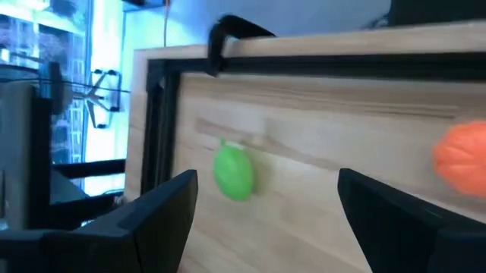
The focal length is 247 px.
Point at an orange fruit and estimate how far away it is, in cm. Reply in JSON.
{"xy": [459, 161], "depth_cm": 16.4}
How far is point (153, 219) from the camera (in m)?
0.067
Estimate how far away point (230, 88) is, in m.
0.346
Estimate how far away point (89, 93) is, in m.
2.399
